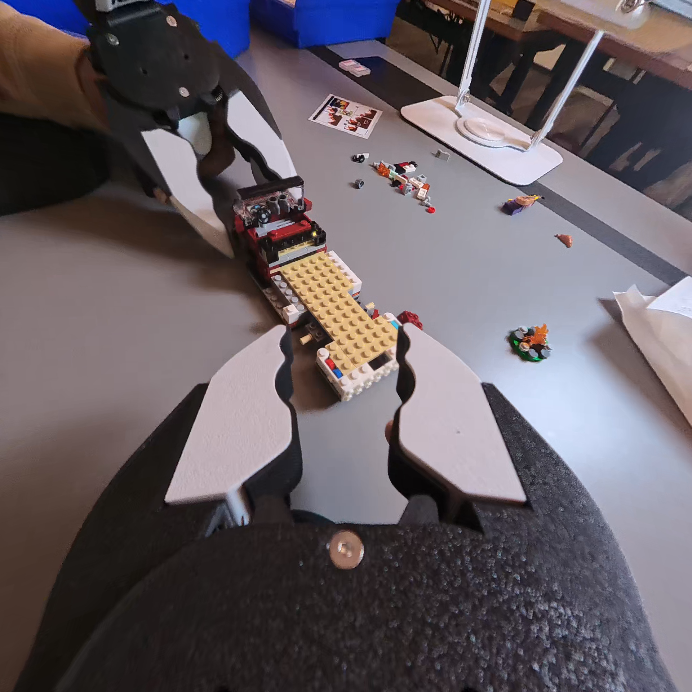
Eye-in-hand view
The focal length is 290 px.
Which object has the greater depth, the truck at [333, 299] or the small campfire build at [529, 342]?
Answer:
The small campfire build lies farther out.
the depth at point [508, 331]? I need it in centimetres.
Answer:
Close to 25 centimetres.
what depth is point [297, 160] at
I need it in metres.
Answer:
I'd estimate 0.33 metres.
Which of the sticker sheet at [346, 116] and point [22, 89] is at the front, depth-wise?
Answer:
Point [22, 89] is nearer the lens.
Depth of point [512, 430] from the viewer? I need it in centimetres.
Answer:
It's 8 centimetres away.
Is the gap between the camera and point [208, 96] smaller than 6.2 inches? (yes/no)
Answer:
no
